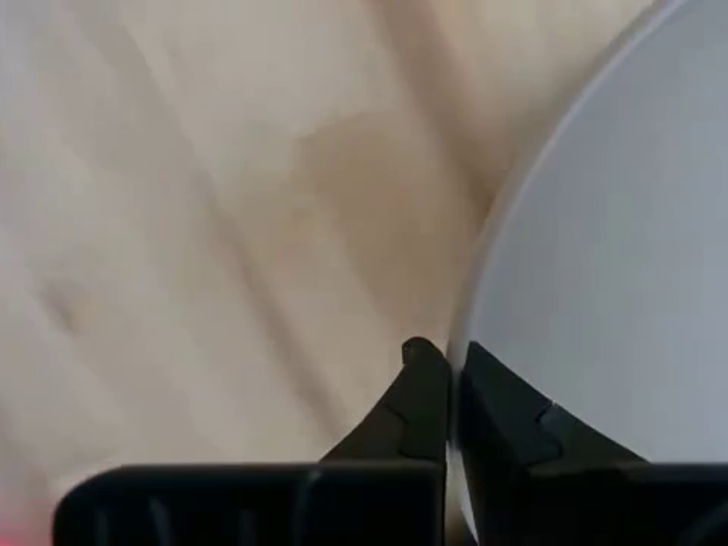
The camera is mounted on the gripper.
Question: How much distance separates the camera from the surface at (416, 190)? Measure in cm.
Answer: Around 27.7 cm

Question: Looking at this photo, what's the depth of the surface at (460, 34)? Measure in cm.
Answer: Around 26.8 cm

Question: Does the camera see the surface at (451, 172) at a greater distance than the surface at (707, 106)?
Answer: Yes

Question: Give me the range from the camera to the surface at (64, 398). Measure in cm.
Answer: Around 25.9 cm

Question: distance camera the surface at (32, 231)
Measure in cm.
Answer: Around 24.5 cm

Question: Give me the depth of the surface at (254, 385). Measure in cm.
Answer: Around 27.6 cm

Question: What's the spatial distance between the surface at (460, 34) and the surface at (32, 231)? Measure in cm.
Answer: Around 23.8 cm

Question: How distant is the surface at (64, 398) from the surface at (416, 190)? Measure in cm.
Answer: Around 21.1 cm

